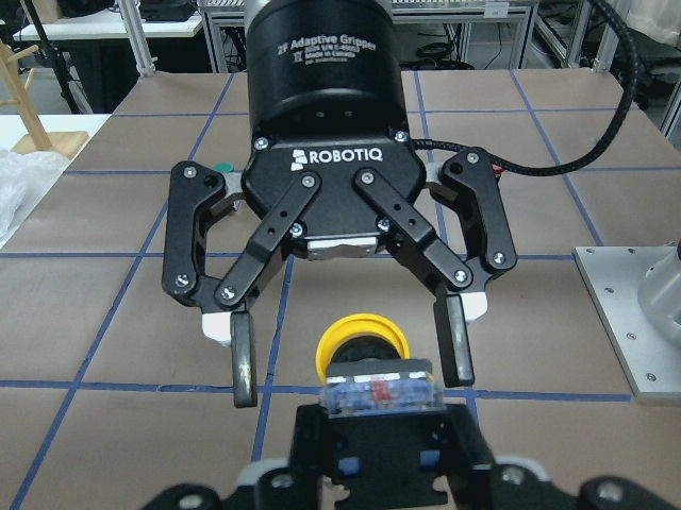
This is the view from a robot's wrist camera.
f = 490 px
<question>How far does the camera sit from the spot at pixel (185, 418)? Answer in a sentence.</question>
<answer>The z-distance from the camera to the spot at pixel (185, 418) is 57.0 centimeters.</answer>
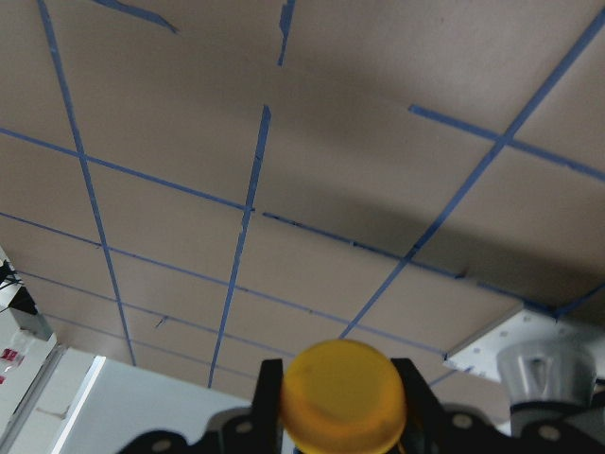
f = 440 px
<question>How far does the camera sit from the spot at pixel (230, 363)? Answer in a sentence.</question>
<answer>The z-distance from the camera to the spot at pixel (230, 363) is 116.8 centimeters.</answer>
